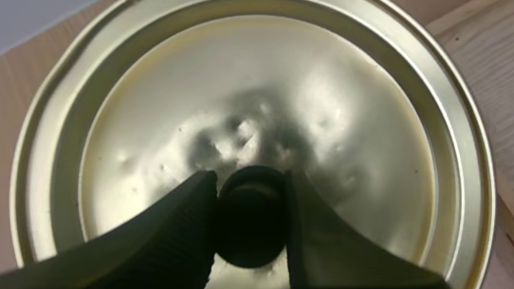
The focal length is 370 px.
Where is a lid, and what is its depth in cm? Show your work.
Position in the image: (231, 65)
Endpoints: (34, 101), (488, 146)
Apparent size = √((488 − 34)² + (146 − 101)²) = 456 px
Actual size ≈ 16.9 cm
Distance from the camera = focal length × actual size / apparent size = 370 × 16.9 / 456 = 13.7 cm
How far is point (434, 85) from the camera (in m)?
0.140
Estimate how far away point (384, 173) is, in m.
0.146
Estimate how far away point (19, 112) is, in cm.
26.6
